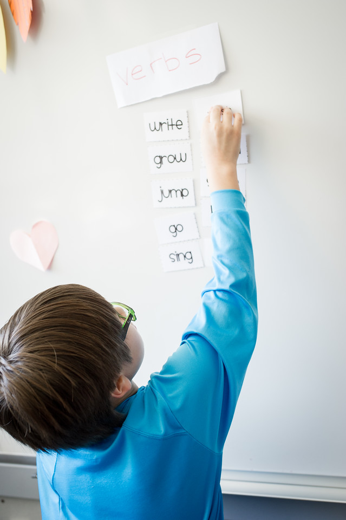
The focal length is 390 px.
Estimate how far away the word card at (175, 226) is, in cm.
76.1
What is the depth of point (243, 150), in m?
0.668
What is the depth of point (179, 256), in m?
0.776
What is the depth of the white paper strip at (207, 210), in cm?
73.5
